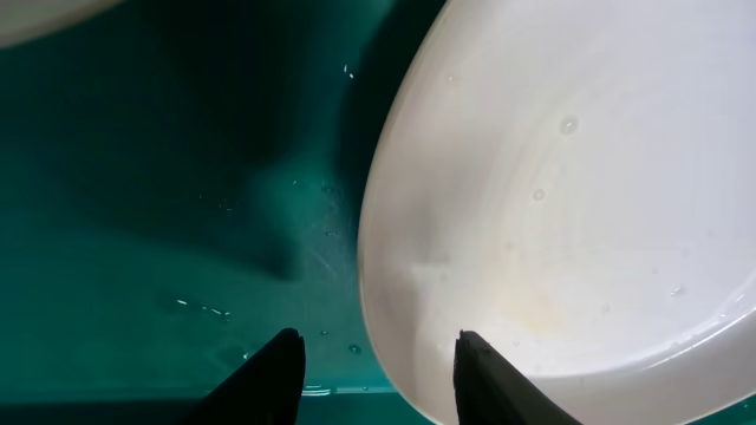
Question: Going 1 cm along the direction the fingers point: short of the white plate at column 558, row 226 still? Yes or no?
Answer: yes

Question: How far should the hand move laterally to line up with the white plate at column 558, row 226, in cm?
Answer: 5.6 cm to the right

